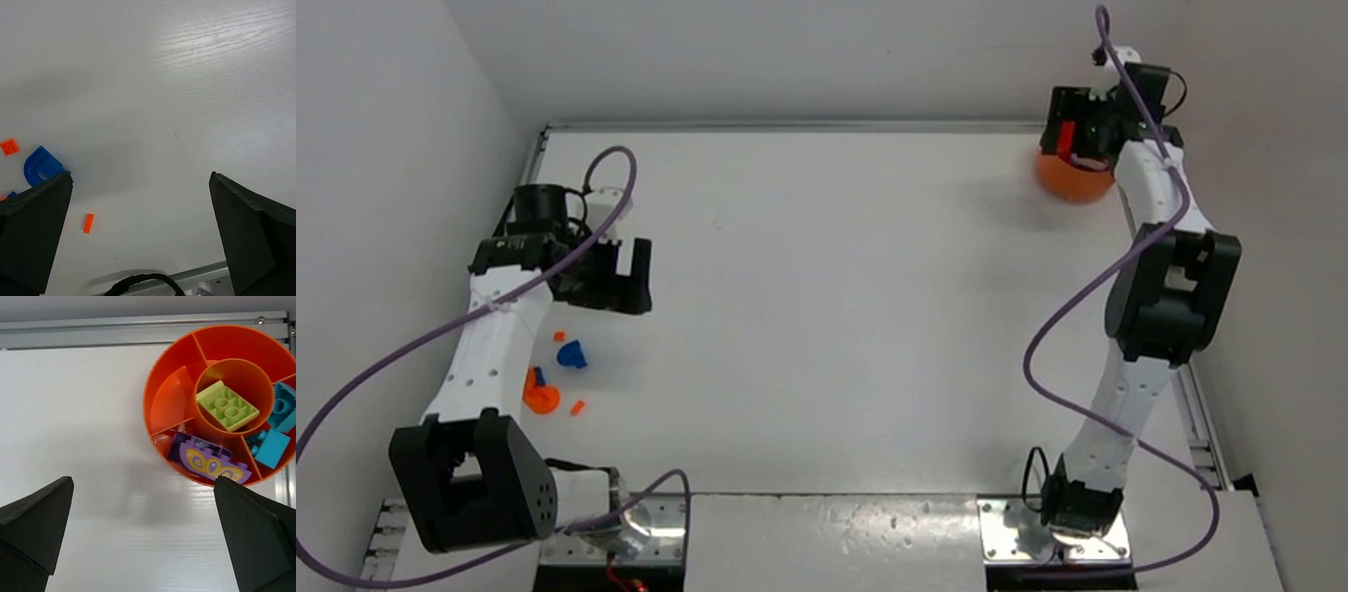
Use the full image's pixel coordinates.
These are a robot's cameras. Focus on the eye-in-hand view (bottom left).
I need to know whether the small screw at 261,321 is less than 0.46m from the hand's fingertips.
Yes.
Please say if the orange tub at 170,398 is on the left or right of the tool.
Right.
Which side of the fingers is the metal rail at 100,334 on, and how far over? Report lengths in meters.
0.060m to the left.
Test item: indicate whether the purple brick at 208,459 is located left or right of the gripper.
Right.
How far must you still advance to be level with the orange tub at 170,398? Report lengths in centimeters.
15.5cm.
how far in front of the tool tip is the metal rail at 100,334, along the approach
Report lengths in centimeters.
25.6cm.
